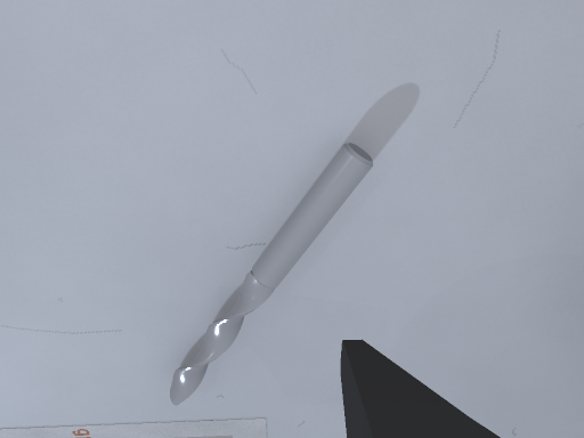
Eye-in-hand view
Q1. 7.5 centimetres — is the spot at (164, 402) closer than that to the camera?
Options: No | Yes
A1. No

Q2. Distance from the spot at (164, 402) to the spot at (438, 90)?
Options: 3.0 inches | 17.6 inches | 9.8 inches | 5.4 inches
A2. 5.4 inches

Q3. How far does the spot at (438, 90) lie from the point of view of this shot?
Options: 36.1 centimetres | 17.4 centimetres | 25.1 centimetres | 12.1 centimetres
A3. 12.1 centimetres

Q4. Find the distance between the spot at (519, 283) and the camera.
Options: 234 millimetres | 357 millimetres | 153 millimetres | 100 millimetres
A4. 153 millimetres

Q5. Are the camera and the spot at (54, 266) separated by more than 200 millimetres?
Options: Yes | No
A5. No

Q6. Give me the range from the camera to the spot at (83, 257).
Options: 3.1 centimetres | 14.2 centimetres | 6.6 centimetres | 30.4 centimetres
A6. 14.2 centimetres

